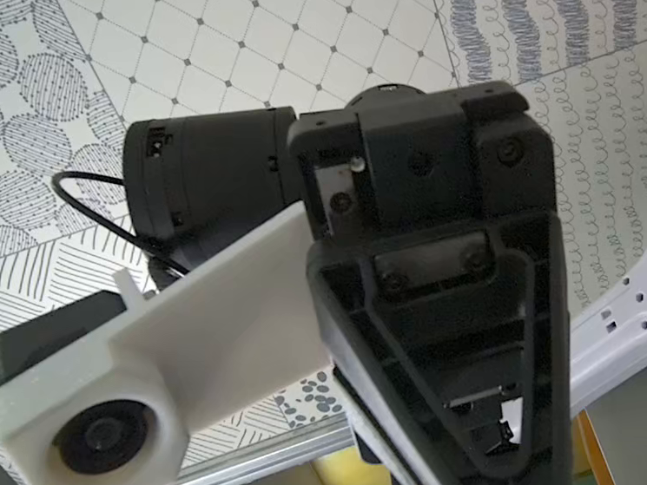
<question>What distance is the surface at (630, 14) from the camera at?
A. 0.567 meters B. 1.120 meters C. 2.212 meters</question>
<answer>A</answer>
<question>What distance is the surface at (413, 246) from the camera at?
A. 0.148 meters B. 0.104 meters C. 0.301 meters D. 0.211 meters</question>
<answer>A</answer>
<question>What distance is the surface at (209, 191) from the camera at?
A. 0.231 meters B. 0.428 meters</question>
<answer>A</answer>
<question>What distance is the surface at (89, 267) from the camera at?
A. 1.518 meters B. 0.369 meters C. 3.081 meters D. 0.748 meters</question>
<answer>D</answer>
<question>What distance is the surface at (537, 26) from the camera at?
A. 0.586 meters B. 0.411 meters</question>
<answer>A</answer>
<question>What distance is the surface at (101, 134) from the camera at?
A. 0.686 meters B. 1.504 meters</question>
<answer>A</answer>
